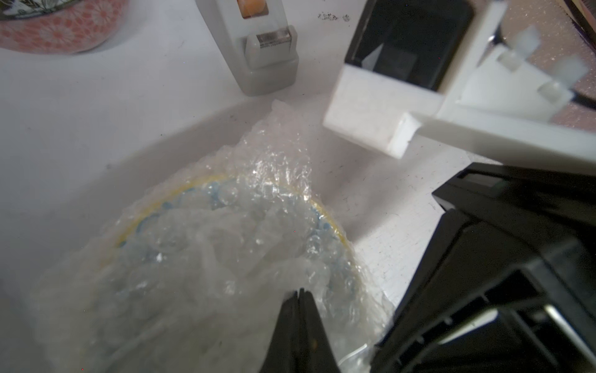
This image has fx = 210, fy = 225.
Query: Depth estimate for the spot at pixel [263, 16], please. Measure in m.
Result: Depth: 0.161 m.
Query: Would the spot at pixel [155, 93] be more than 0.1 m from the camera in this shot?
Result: Yes
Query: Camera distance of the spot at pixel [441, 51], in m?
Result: Depth: 0.061 m.
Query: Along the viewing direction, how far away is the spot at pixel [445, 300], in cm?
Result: 7.6 cm from the camera.
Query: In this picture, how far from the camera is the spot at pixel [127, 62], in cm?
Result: Somewhere near 15.9 cm.
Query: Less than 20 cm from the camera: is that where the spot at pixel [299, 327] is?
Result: Yes
